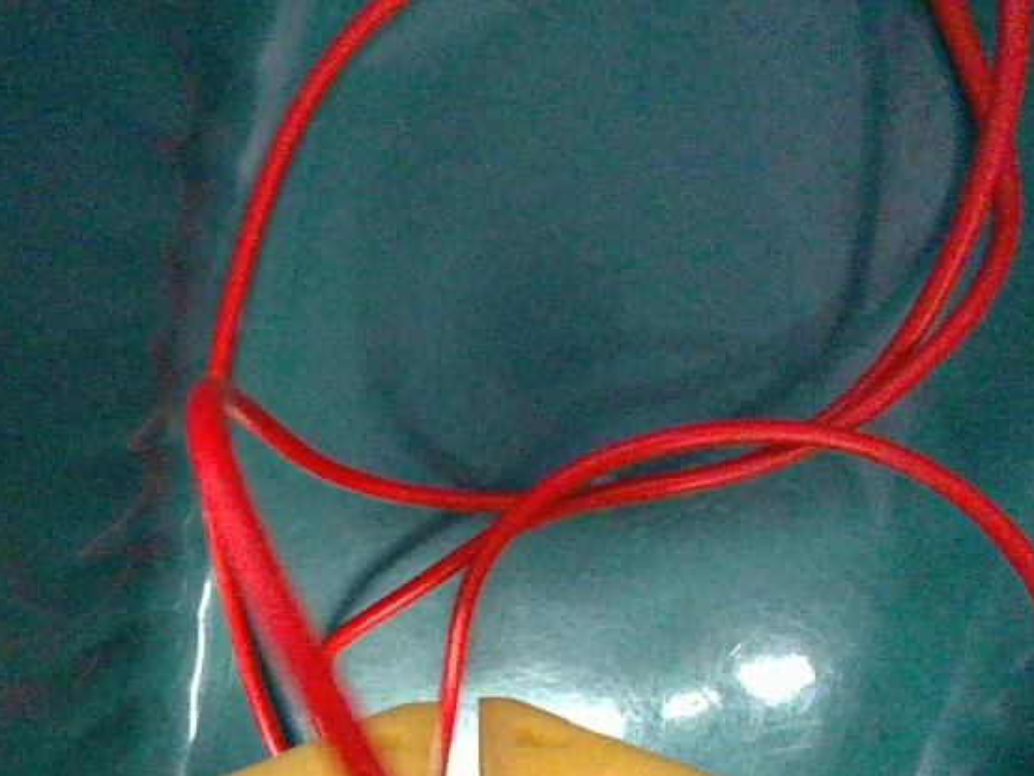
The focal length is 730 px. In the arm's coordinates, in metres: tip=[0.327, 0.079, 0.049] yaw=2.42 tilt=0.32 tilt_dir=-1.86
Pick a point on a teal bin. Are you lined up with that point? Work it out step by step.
Teal bin: pixel (30, 281)
Where the gripper would land: (485, 632)
Gap right in the picture ≈ -0.048 m
Gap up in the picture ≈ 0.059 m
Picture right, in the arm's axes = (cos(yaw), sin(yaw)) = (cos(2.42), sin(2.42)) = (-0.751, 0.661)
Picture up, in the arm's axes = (-sin(yaw), cos(yaw)) = (-0.661, -0.751)
Move = gap right × picture right + gap up × picture up = -0.048 × (-0.751, 0.661) + 0.059 × (-0.661, -0.751) = (-0.003, -0.076) m
Target = tip + move = (0.327, 0.079) + (-0.003, -0.076) = (0.324, 0.003) m
Length of the move = √((-0.003)² + (-0.076)²) = 0.076 m
Lined up (within 0.02 m)? 0.076 ≥ 0.02, so no
